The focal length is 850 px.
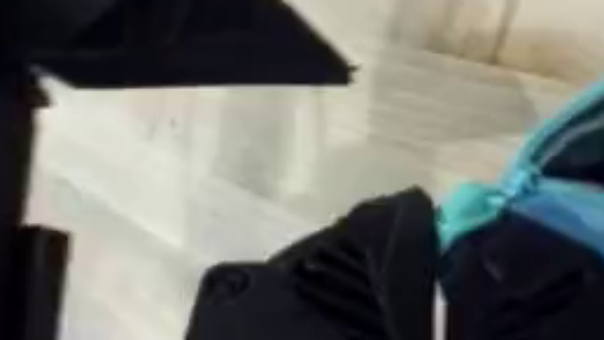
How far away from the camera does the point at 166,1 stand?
26.1 cm

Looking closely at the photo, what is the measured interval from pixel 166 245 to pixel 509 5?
24.4 centimetres

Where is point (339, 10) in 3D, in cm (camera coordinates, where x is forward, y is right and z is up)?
(41.9, 1.9, 7.9)

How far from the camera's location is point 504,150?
329 mm

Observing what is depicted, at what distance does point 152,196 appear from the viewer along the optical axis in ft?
1.67

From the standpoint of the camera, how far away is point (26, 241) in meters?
0.28

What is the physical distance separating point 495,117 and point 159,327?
23.5 centimetres

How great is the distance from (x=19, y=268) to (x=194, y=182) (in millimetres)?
203

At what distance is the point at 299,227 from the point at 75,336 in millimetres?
202

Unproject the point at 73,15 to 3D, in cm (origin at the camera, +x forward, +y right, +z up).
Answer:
(26.2, -6.6, 4.6)

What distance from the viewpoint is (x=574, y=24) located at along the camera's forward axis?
31.5 centimetres

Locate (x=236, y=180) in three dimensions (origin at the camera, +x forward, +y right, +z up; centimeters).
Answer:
(45.5, -3.3, -0.5)

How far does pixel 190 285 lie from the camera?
46.7 cm

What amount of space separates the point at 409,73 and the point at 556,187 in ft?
0.60

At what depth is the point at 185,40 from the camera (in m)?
0.26

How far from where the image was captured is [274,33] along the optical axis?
10.18 inches

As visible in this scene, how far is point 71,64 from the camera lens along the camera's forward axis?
10.65 inches
